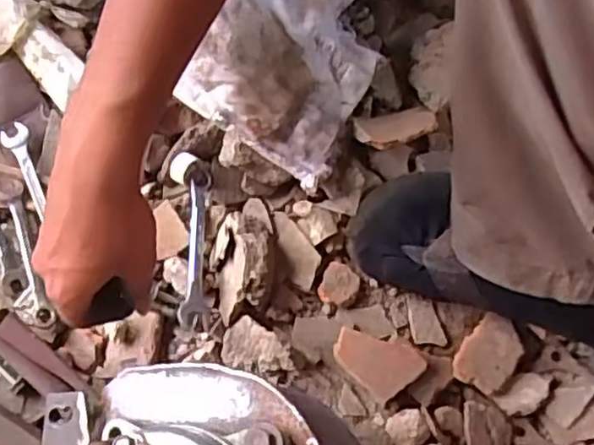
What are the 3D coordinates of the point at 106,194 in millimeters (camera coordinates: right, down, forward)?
(-106, -16, 354)

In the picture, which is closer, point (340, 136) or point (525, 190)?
point (525, 190)

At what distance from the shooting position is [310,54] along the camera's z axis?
0.61 meters

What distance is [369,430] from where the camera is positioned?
57.0 cm

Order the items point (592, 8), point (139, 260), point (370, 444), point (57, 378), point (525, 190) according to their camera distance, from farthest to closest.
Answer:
1. point (370, 444)
2. point (57, 378)
3. point (525, 190)
4. point (139, 260)
5. point (592, 8)

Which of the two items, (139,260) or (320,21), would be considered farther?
(320,21)

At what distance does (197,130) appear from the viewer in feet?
1.96

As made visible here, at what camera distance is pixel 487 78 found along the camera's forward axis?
15.28 inches

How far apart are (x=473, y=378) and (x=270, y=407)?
9.61 inches

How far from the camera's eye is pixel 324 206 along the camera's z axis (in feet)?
1.99

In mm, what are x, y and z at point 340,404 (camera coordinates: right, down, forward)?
(32, 150, 574)

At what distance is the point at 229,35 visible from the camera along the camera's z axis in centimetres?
56.3

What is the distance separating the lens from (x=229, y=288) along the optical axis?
566 millimetres

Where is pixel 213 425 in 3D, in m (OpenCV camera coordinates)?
(-0.052, 0.122, 0.406)

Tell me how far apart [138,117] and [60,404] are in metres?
0.22

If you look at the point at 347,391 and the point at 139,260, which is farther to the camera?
the point at 347,391

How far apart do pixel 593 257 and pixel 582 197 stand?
0.343ft

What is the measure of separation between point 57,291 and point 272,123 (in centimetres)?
25.7

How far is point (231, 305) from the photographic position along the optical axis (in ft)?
1.83

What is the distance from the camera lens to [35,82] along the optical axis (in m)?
0.59

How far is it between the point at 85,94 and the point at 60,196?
6.2 cm

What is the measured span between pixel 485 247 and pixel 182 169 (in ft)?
0.85

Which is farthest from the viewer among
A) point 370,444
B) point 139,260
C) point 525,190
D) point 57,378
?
point 370,444
